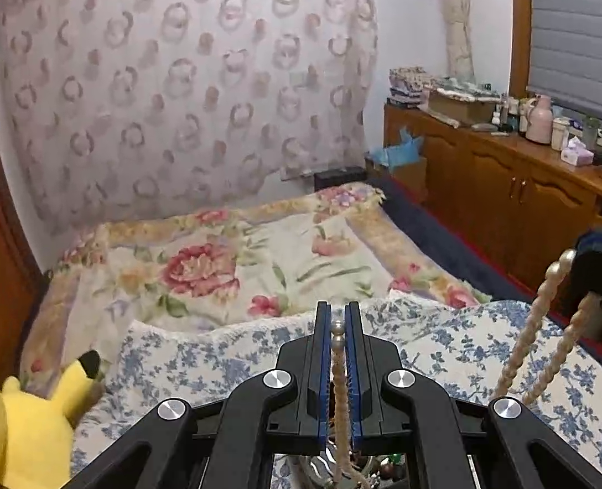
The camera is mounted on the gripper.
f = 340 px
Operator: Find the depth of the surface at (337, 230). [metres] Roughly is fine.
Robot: approx. 1.2 meters
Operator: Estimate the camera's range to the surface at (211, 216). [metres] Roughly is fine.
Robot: approx. 1.3 meters
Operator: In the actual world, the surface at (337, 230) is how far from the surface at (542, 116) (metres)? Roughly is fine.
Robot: approx. 1.2 meters
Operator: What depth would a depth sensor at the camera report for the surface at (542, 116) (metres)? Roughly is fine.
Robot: approx. 1.2 meters
